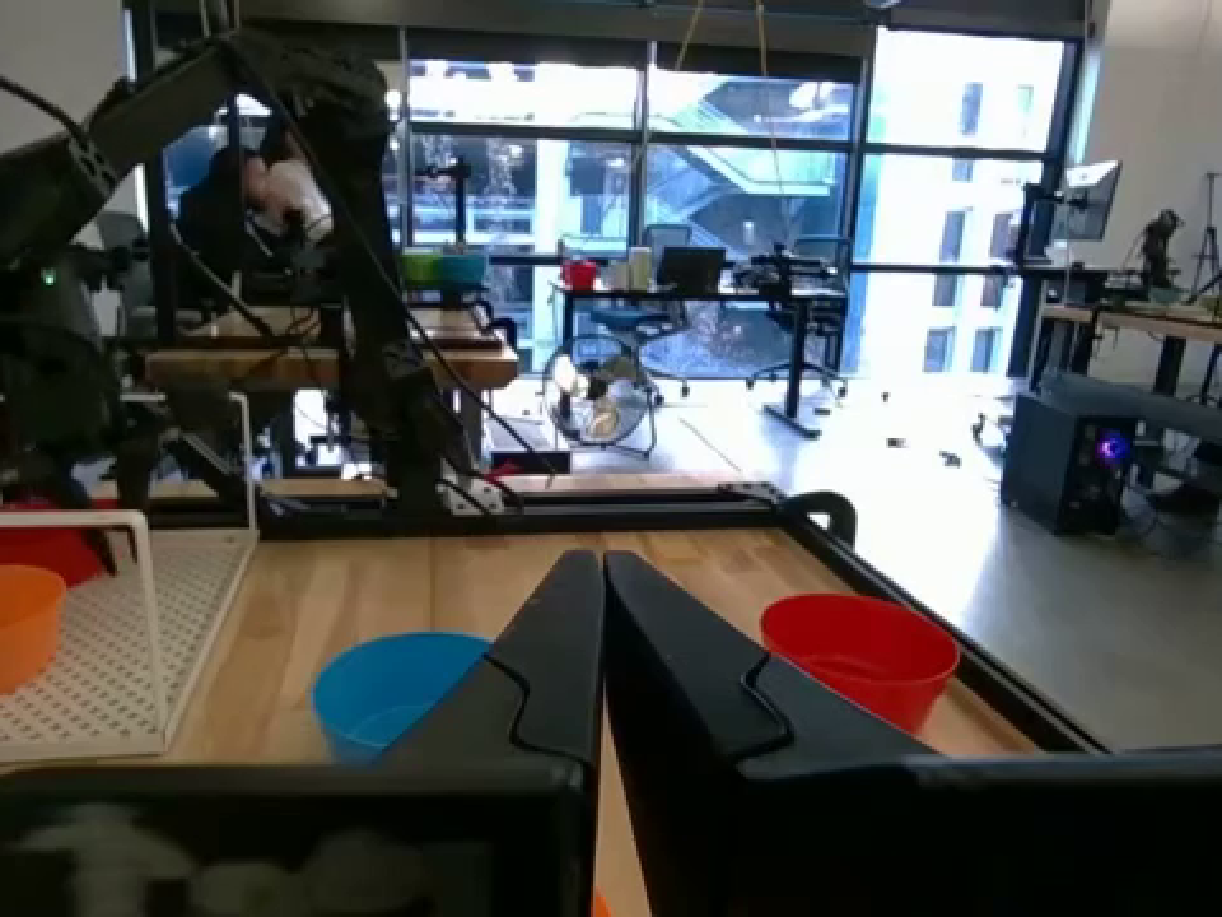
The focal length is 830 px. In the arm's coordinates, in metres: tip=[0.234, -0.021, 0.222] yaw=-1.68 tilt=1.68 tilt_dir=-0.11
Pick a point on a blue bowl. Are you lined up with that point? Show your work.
Blue bowl: pixel (383, 683)
Where the gripper would land if lowered vertically: below the image
Gap right in the image ≈ -0.105 m
Gap up in the image ≈ 0.335 m
Image right, in the arm's axes = (cos(yaw), sin(yaw)) = (cos(-1.68), sin(-1.68)) = (-0.109, -0.994)
Image up, in the arm's axes = (-sin(yaw), cos(yaw)) = (0.994, -0.109)
Move = gap right × image right + gap up × image up = -0.105 × (-0.109, -0.994) + 0.335 × (0.994, -0.109) = (0.344, 0.068) m
Goal = tip + move = (0.234, -0.021) + (0.344, 0.068) = (0.578, 0.047) m
Distance to move = √(0.344² + 0.068²) = 0.351 m
Lined up (within 0.02 m)? 0.351 ≥ 0.02, so no
